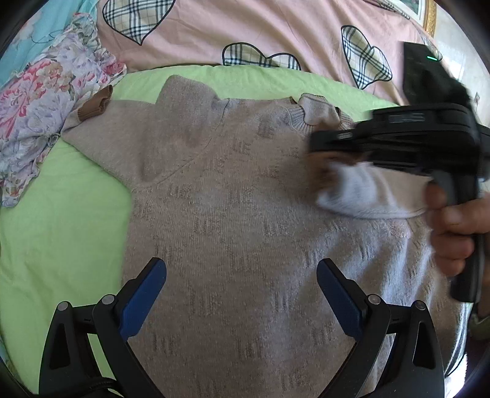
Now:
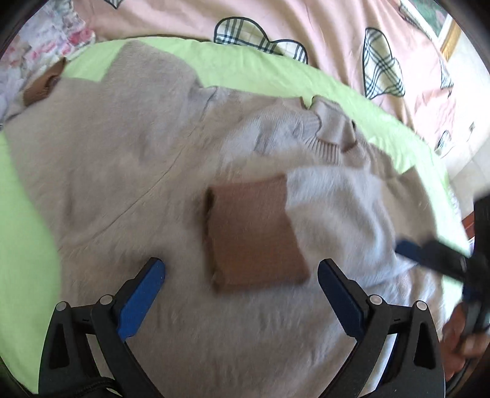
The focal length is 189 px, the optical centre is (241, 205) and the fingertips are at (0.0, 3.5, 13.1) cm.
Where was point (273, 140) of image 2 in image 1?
[269, 127]
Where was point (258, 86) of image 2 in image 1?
[260, 94]
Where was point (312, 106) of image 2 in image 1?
[299, 101]
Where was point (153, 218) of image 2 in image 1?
[196, 170]
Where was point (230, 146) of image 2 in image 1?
[240, 133]
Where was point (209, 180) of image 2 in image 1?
[228, 151]
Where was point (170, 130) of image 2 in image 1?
[203, 126]
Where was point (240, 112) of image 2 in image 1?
[247, 113]
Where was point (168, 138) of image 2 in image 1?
[202, 131]
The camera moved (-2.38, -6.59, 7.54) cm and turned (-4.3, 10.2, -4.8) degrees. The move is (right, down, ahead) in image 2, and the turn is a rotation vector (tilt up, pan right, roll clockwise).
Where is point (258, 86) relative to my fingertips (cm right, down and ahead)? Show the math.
Same point in image 1: (260, 94)
Lens distortion: too large to triangulate
Estimated depth: about 22.1 cm
Right of the camera: about 2.4 cm
Down from the camera: about -16.2 cm
From the fingertips = (right, down, depth) - fingertips = (2.4, -16.2, 22.1) - (0.0, 3.5, 13.1) = (2.4, -19.7, 9.0) cm
Would the fingertips close on that exact spot? no
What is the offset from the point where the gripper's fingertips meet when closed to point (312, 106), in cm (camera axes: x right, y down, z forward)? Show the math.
Same point in image 1: (299, 101)
Lens distortion: significant, but it mostly cancels in the depth
With the camera's turn undone = (299, 101) rotated by (4.3, -10.2, 4.8) degrees = (274, 91)
Parallax in x = 274 - 312 = -38 px
Pixels from centre = 274 - 241 = 33 px
Depth = (focal length * move right - pixels from centre * move ahead) / parallax = (189 * (-2.38) - 33 * 7.54) / (-38) = (-449.82 - 248.82) / (-38) = -698.64 / (-38) = 18.4 cm
Right of the camera: about 8.2 cm
Down from the camera: about -11.3 cm
From the fingertips = (right, down, depth) - fingertips = (8.2, -11.3, 18.4) - (0.0, 3.5, 13.1) = (8.2, -14.8, 5.3) cm
Would the fingertips close on that exact spot? no
